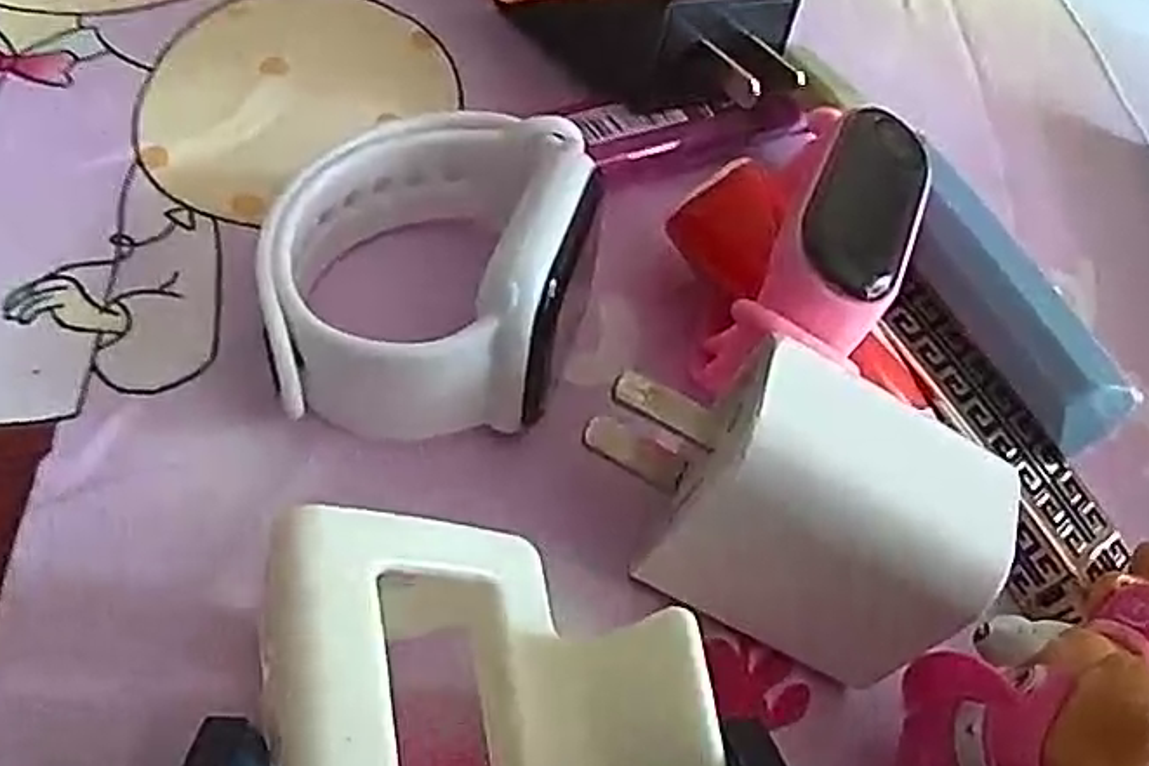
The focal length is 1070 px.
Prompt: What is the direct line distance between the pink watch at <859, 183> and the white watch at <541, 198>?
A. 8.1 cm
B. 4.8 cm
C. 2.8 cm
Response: B.

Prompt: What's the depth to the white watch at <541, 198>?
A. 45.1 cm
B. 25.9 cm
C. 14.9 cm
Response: C.

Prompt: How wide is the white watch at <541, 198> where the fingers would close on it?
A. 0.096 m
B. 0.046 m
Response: B.

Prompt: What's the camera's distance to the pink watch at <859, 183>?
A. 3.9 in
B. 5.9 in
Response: B.

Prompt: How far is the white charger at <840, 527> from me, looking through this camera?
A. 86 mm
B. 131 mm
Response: B.

